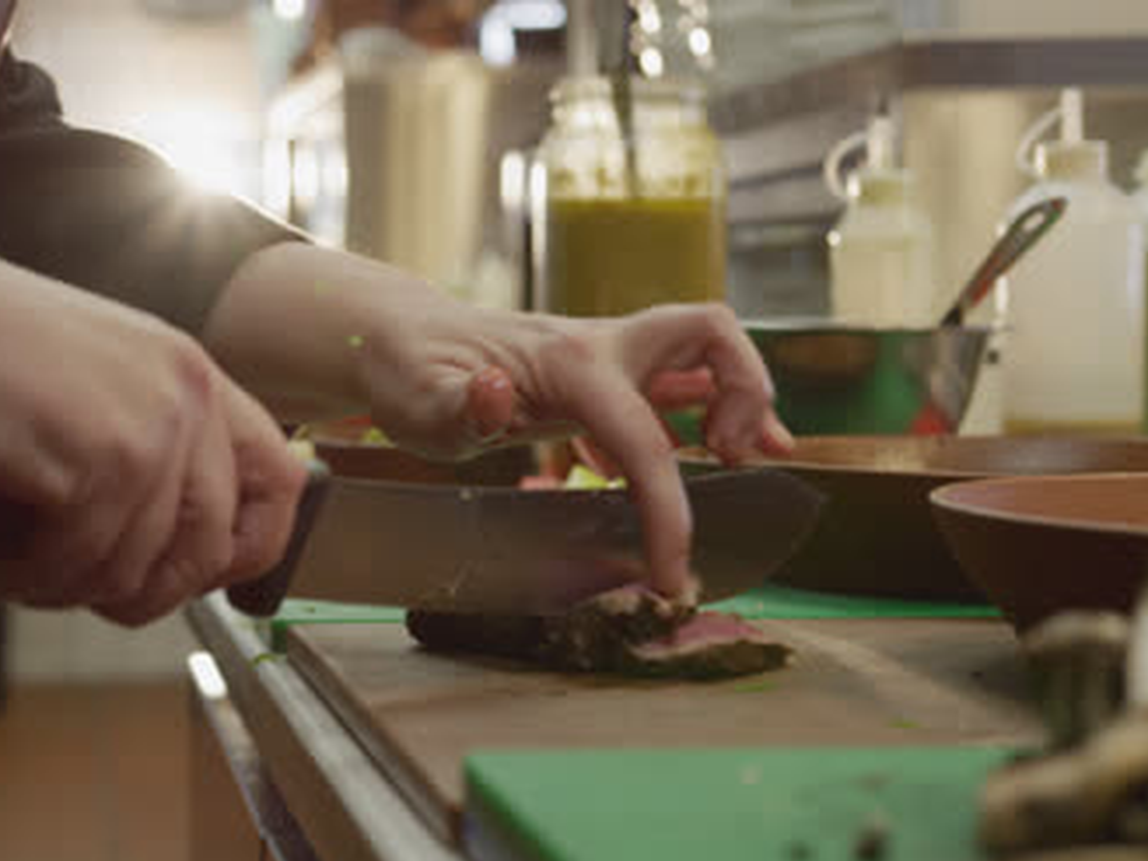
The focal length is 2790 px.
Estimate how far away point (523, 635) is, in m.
1.116
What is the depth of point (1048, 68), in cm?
185.1
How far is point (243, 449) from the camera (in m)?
0.957
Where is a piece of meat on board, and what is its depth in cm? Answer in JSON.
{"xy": [610, 638], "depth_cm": 108.6}
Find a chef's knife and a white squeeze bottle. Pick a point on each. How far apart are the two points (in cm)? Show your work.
Chef's knife: at (414, 537), depth ≈ 112.9 cm
White squeeze bottle: at (1076, 295), depth ≈ 157.4 cm
Gap in the image plane ≈ 38.6 cm
Depth gap = 157.4 - 112.9 = 44.5 cm
Total distance = √(gap in the image plane² + depth gap²) = √(38.6² + 44.5²) = 58.9 cm
